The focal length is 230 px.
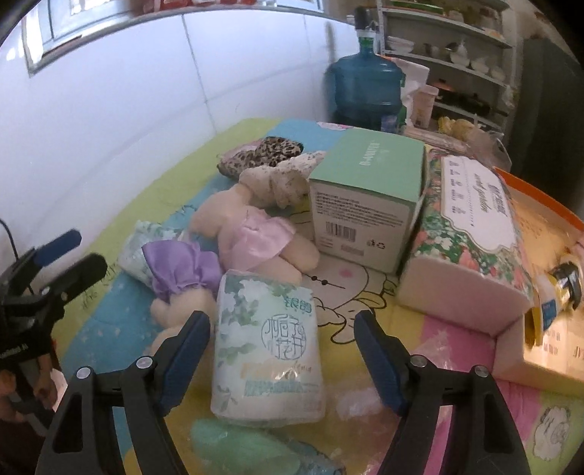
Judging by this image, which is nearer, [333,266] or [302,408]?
[302,408]

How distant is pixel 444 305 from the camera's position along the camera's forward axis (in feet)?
0.371

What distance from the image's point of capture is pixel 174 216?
0.236 m

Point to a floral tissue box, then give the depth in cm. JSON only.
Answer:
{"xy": [467, 238], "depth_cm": 9.8}

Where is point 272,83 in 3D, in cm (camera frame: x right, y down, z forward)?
(-4.5, -38.1, 48.5)

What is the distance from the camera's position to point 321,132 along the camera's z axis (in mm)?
332

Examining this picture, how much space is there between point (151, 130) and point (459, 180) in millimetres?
385

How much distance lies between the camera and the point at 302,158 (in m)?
0.161

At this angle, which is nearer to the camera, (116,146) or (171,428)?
(171,428)

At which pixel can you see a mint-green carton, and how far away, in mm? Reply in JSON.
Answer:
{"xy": [364, 197], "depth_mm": 123}

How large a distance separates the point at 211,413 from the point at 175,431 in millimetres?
30

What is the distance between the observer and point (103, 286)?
0.590ft

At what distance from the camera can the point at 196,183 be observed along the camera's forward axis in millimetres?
279

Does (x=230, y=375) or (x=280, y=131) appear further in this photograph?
(x=280, y=131)

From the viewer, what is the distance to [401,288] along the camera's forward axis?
0.126m

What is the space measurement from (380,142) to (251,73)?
41.9 cm

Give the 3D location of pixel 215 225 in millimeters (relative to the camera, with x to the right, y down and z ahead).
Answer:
(-57, -9, 169)

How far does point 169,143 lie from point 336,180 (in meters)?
0.321

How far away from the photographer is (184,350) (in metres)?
0.077
